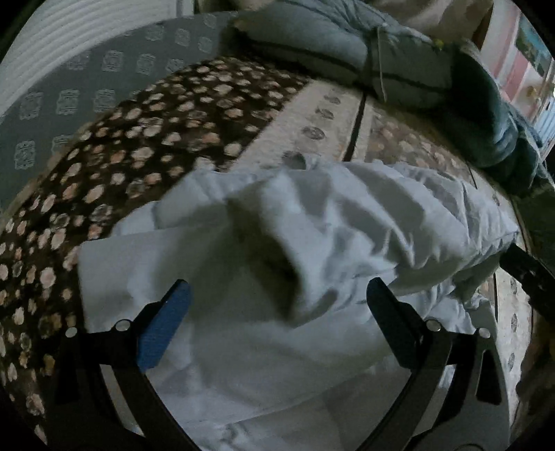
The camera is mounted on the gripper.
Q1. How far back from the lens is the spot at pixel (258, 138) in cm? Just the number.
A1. 40.0

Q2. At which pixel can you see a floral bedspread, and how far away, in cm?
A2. (146, 146), 36.6 centimetres

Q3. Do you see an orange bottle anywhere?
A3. no

